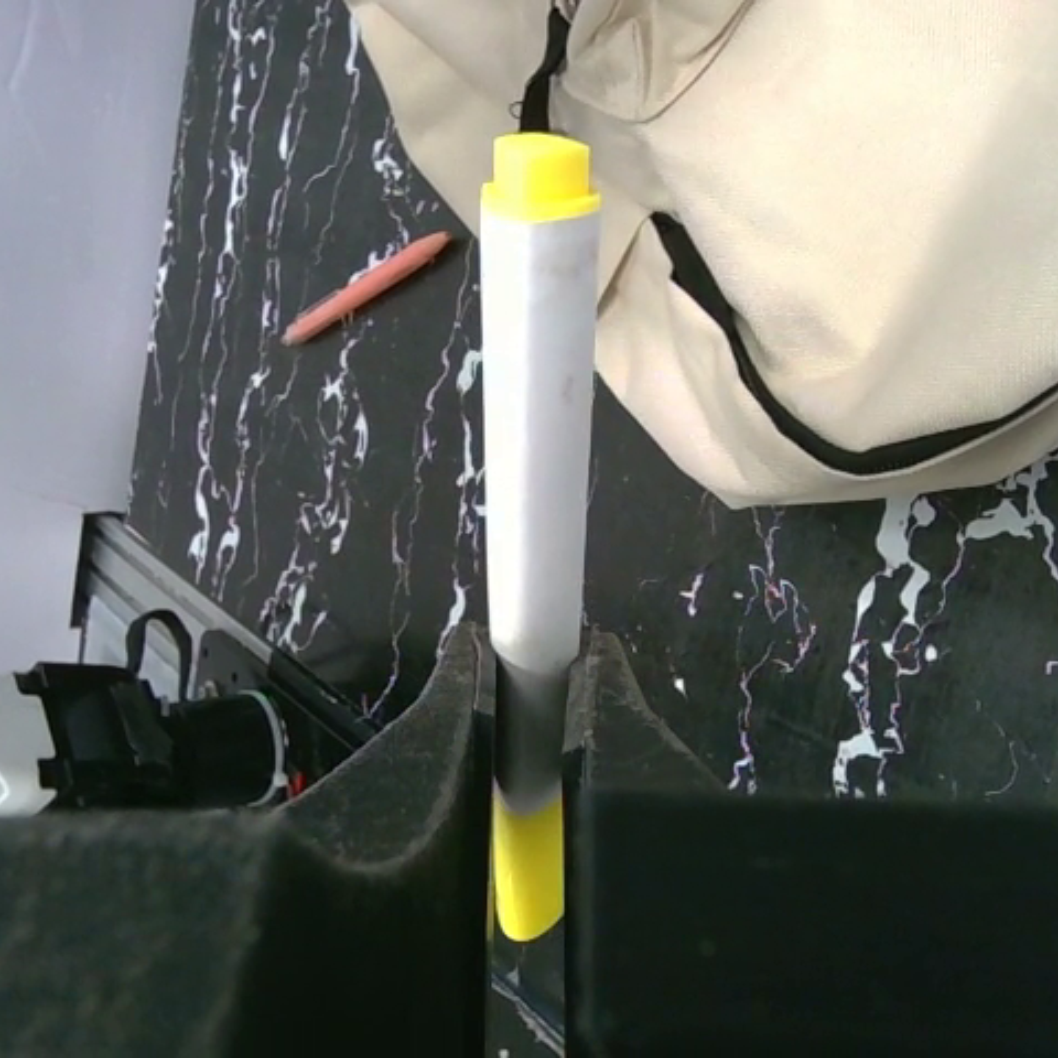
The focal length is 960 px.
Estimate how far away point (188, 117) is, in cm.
63.5
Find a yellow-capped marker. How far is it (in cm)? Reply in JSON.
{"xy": [536, 197], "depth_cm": 9.6}
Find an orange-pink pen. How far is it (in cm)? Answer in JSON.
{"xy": [342, 303], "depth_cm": 49.3}
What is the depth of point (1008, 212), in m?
0.21
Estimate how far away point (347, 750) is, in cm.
49.9
